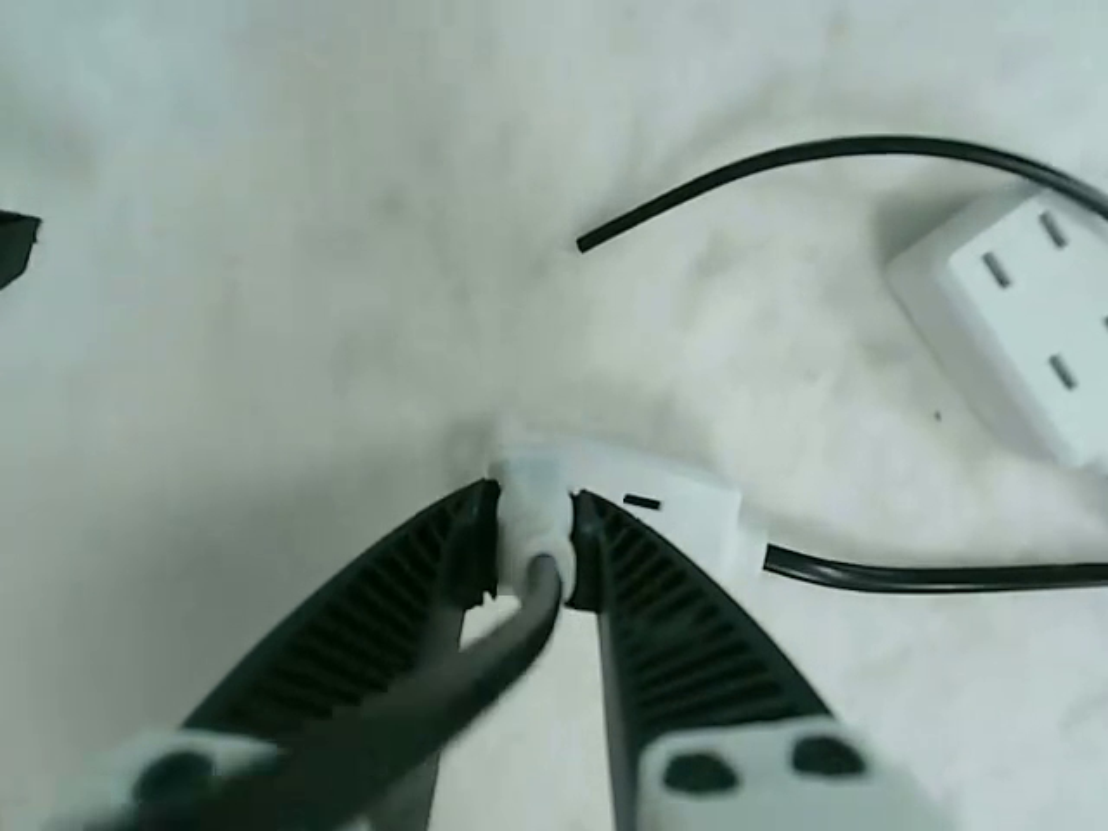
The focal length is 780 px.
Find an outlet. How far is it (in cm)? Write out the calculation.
Pixel: (1001, 286)
Edges: (998, 198), (998, 431)
Apparent size = 431 − 198 = 233 px
True size ≈ 4.4 cm
Distance = focal length × true size / apparent size = 780 × 4.4 / 233 = 14.7 cm
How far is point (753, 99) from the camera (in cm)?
15.5
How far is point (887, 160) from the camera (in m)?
0.155
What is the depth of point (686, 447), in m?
0.157
